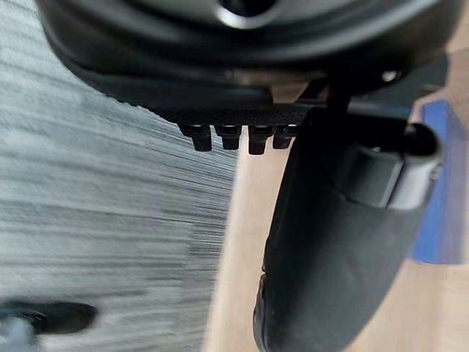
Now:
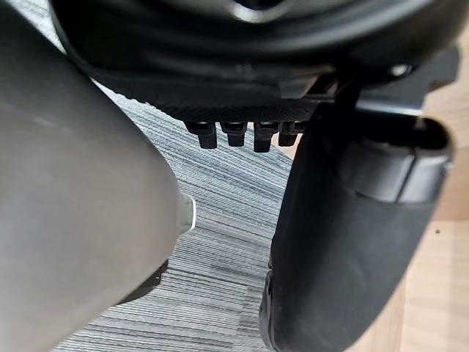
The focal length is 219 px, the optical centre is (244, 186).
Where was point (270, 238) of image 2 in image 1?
[209, 185]
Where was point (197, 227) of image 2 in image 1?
[145, 181]
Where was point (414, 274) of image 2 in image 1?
hidden
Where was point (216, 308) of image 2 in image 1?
[168, 241]
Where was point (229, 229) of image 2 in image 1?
[172, 180]
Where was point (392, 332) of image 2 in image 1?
hidden
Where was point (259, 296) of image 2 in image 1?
[204, 229]
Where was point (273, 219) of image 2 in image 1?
[211, 169]
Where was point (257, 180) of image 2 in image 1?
hidden
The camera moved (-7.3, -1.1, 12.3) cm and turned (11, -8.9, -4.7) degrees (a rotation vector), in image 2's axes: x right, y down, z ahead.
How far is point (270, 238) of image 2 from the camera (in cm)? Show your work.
Match in image 1: (209, 185)
Lens distortion: small
Without the rotation = (209, 185) rotated by (-11, 8.9, 4.7) degrees = (242, 226)
Parallax in x = 242 - 270 = -28 px
Pixels from centre = 242 - 244 = -2 px
Depth = (focal length * move right - pixels from centre * move ahead) / parallax = (219 * (-7.3) - (-2) * 12.3) / (-28) = (-1598.7 - (-24.6)) / (-28) = -1574.1 / (-28) = 56.2 cm
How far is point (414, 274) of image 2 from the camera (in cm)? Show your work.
Match in image 1: hidden, so can't triangulate
Depth by eye ~ 60.6 cm
